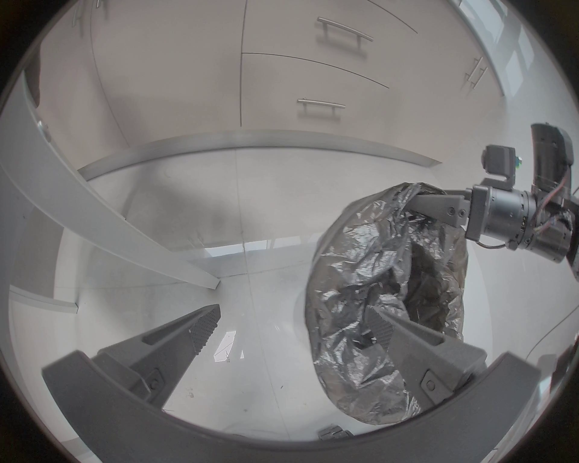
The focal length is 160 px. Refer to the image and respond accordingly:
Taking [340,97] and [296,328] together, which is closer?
[296,328]

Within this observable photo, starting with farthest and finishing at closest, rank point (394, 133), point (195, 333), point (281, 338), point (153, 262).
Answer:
1. point (394, 133)
2. point (281, 338)
3. point (153, 262)
4. point (195, 333)

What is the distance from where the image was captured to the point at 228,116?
1.216ft

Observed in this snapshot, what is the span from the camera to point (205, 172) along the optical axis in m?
0.468

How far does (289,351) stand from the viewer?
0.293 metres

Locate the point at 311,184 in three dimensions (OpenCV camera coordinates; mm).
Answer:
(77, -161, 521)

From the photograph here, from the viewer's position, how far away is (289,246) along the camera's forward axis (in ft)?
1.346

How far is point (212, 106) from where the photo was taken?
1.080ft

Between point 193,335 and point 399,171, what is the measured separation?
0.982m

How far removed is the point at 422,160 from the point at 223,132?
1.123 metres

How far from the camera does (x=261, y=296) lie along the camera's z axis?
341mm

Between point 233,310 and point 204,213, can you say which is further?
point 204,213

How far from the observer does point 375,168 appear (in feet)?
2.151

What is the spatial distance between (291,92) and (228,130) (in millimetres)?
223

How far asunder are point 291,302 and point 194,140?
0.578 meters

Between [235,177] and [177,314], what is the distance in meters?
0.421

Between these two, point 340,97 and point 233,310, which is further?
point 340,97

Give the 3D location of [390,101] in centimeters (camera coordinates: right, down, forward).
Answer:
(35.0, -45.2, 38.1)

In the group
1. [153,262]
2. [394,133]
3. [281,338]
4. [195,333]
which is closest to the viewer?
[195,333]

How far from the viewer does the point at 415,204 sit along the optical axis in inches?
5.15

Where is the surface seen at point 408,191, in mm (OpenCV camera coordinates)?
(114, -38, 125)

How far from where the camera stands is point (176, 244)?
35.3cm

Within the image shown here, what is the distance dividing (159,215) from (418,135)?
42.34 inches
